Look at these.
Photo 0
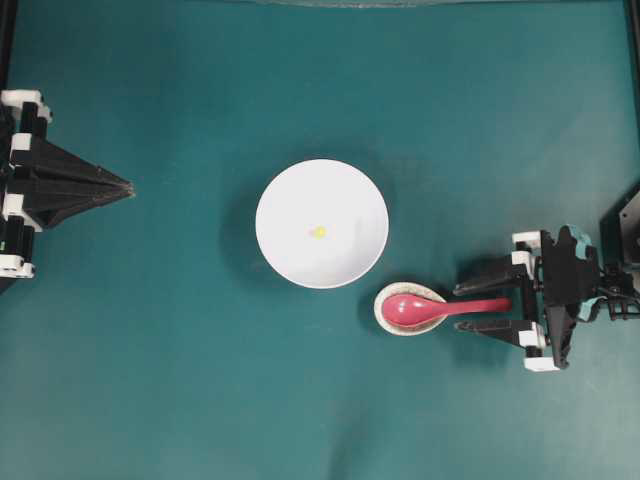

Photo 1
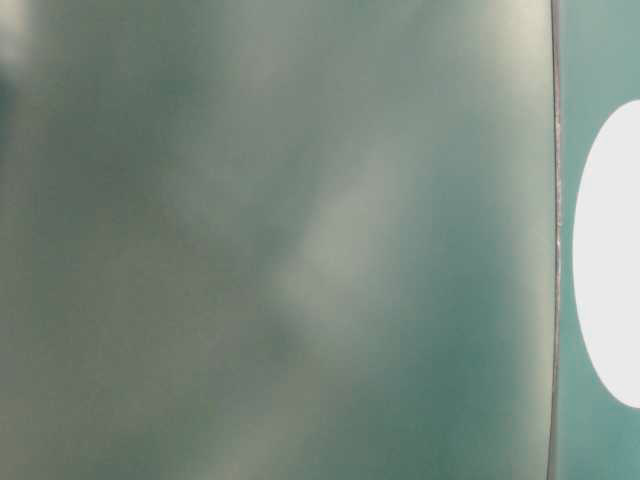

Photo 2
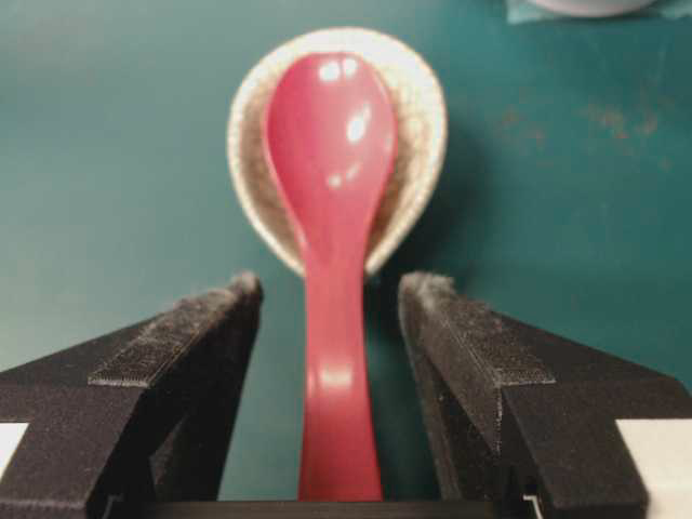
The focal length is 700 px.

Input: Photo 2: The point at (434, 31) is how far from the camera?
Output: 25.2 cm
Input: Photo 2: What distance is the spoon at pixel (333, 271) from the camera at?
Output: 18.0 cm
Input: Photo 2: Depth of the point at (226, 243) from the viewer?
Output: 21.2 cm
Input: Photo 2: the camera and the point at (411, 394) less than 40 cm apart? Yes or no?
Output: yes
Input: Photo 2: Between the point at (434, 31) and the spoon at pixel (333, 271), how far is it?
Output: 11.8 cm
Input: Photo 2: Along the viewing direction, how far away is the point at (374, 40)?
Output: 21.1 cm
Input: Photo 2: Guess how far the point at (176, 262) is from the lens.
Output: 21.0 cm
